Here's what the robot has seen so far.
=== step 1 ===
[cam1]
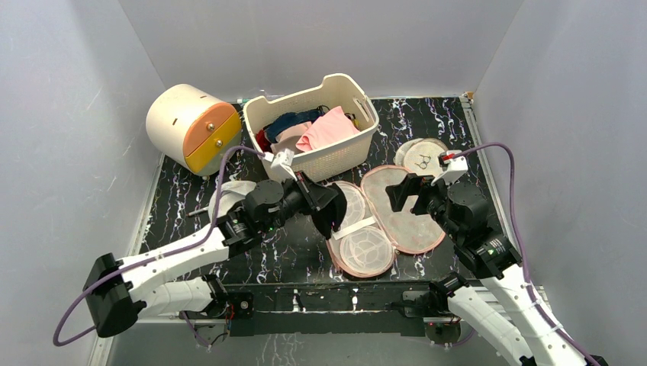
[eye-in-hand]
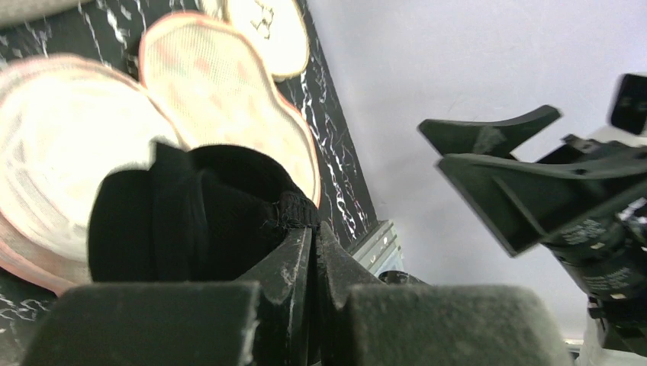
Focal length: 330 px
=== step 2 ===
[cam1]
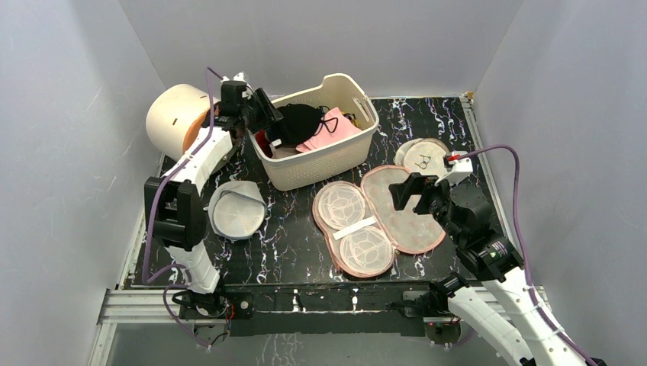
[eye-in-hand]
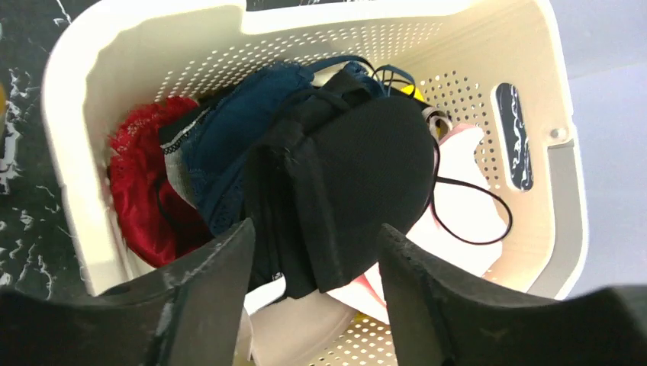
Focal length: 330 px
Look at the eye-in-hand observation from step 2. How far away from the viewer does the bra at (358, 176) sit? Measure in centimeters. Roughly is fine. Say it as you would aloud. nineteen centimetres
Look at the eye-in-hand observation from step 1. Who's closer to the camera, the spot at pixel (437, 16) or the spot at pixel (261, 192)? the spot at pixel (261, 192)
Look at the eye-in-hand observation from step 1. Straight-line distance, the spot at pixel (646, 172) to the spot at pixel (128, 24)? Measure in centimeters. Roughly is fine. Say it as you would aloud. forty-three centimetres
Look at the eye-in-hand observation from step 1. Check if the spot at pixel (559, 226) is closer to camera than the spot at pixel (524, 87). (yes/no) yes
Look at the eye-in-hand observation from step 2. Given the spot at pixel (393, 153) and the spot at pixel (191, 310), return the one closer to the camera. the spot at pixel (191, 310)
